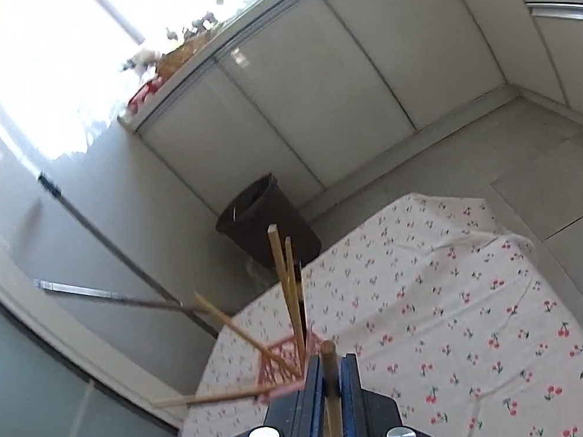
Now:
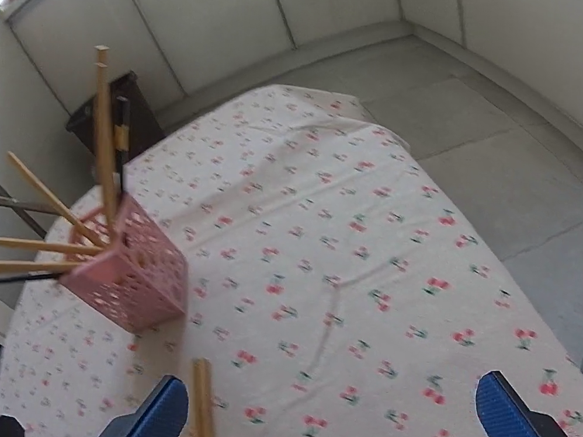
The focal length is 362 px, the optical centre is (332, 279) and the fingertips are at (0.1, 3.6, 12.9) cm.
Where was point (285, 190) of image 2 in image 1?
[434, 310]
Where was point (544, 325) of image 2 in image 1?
out of view
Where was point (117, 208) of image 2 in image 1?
[304, 342]
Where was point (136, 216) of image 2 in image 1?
[317, 345]
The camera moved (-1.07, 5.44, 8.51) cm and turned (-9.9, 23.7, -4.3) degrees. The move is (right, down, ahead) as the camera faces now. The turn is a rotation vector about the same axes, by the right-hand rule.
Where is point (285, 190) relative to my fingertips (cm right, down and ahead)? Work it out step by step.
In image 1: (434, 310)
Lens distortion: too large to triangulate
Depth by eye ≈ 35.5 cm
Right of the camera ≈ -4.8 cm
Down from the camera ≈ -9.0 cm
Offset = (right, down, depth) − fingertips = (-4.8, -9.0, 35.5) − (0.1, 3.6, 12.9) = (-4.9, -12.6, 22.6) cm
Between the fingers? no
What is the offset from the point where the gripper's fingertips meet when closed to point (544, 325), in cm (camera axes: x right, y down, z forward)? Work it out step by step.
In image 1: out of view, so can't triangulate
Depth by eye ≈ 21.8 cm
Right of the camera ≈ 14.7 cm
Down from the camera ≈ 3.2 cm
Offset = (right, down, depth) − fingertips = (14.7, 3.2, 21.8) − (0.1, 3.6, 12.9) = (14.6, -0.4, 8.9) cm
Between the fingers? no
